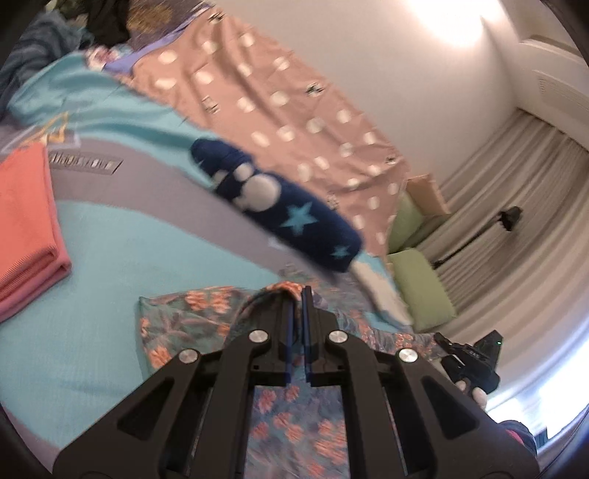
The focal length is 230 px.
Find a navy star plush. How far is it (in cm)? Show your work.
Pixel: (299, 217)
Edges: (284, 222), (313, 217)
Size in the image = sqrt((313 - 284)^2 + (222 - 217)^2) = 29 px
True size: about 5.0 cm
Distance from the camera = focal length * true size / size in the image = 230 * 5.0 / 29 = 39.7 cm
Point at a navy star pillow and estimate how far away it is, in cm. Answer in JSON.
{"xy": [277, 203], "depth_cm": 37.4}
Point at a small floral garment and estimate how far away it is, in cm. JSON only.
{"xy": [197, 315], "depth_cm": 17.8}
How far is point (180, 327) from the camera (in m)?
0.156
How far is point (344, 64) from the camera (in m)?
0.906
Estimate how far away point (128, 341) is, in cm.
12.4
